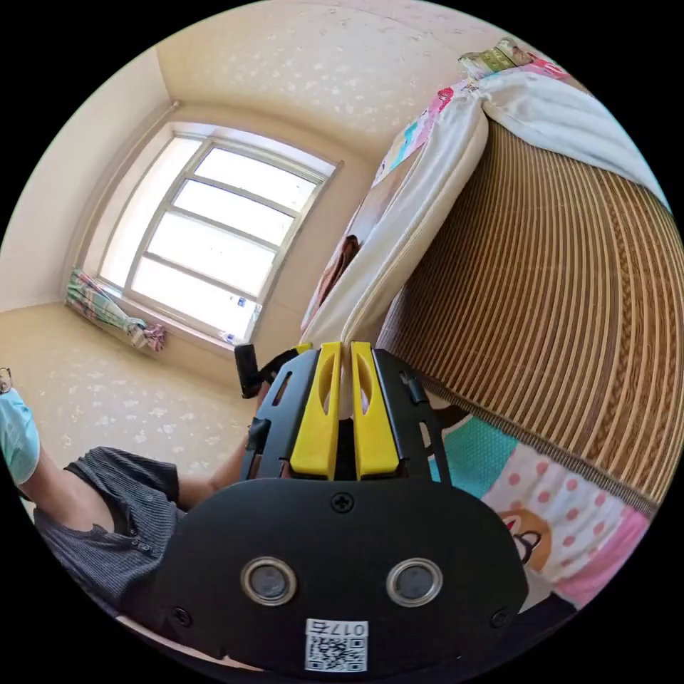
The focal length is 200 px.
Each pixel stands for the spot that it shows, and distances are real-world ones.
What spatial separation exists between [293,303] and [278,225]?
0.712m

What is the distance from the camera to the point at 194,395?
109.3cm

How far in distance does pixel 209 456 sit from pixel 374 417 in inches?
41.04

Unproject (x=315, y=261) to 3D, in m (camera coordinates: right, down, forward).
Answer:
(-0.193, -0.628, 1.355)

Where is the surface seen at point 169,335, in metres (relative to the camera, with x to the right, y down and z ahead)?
(-1.313, -0.095, 1.184)

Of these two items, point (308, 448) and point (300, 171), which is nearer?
point (308, 448)

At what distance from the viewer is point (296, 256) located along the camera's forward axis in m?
1.320

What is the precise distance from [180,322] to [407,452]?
1.843m

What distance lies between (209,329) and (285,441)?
5.597ft

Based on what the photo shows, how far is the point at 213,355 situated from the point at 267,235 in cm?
103.4

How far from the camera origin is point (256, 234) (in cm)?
137.8

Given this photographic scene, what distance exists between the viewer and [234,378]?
140.3 centimetres

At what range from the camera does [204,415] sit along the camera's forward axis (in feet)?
3.224

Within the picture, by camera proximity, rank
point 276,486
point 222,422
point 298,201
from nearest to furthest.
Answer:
point 276,486, point 222,422, point 298,201

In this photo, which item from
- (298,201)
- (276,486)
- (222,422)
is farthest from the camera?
(298,201)

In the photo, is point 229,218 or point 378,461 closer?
point 378,461

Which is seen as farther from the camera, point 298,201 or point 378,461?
point 298,201

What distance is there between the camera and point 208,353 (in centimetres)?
130.9

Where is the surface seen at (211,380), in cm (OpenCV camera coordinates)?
(-101.7, 25.1, 135.2)

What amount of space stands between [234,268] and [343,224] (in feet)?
3.008

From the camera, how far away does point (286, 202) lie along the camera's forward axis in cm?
139.3

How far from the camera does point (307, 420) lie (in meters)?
0.073

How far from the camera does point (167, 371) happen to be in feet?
3.682
